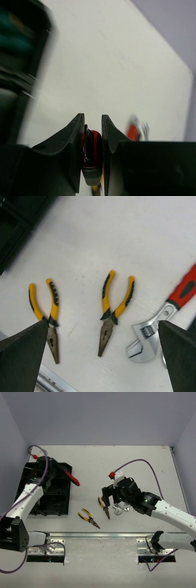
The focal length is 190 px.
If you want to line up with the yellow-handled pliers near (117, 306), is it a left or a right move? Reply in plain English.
For the yellow-handled pliers near (117, 306), it's right.
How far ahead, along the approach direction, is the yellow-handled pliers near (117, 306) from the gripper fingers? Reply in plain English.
Approximately 5.5 inches.
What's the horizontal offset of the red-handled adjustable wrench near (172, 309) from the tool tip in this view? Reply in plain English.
Roughly 4.9 inches right.
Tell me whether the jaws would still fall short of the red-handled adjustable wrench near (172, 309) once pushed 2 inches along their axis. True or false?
true
